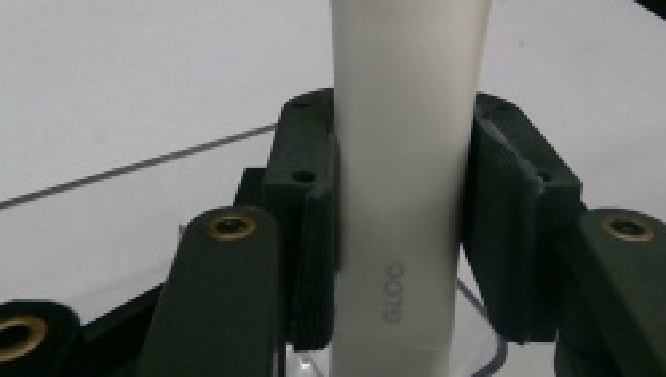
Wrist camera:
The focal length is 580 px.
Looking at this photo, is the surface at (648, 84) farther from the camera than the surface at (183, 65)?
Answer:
yep
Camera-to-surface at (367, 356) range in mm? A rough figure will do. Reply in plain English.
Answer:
Approximately 103mm.
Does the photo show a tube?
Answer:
yep
